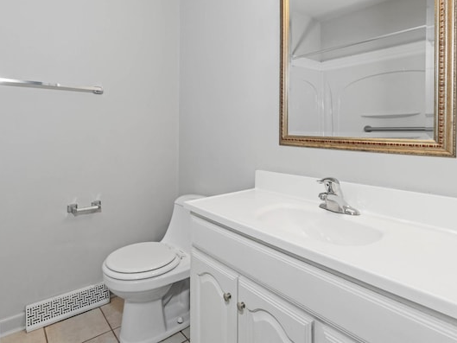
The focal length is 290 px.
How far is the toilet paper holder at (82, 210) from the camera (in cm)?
179.1
